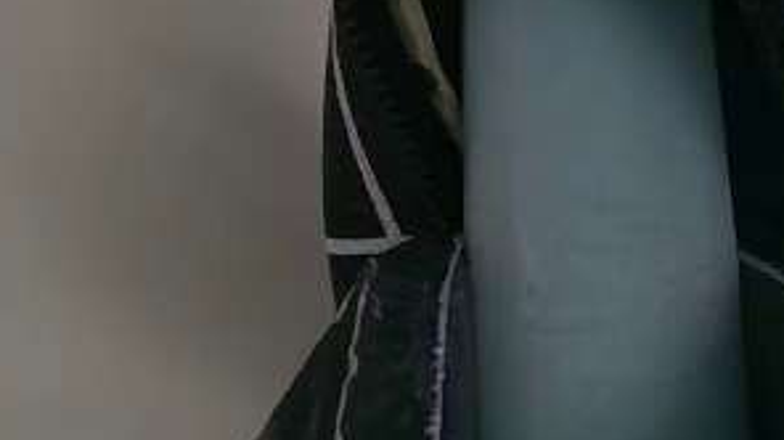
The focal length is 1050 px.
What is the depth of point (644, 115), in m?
0.09
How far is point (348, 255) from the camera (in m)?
0.11
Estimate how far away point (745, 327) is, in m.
0.09
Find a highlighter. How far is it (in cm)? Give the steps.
Pixel: (607, 263)
Edges: (476, 311), (738, 306)
Apparent size = sqrt((738 - 476)**2 + (311 - 306)**2) = 262 px
Physical size ~ 2.1 cm
Depth = focal length * physical size / apparent size = 1050 * 2.1 / 262 = 8.4 cm
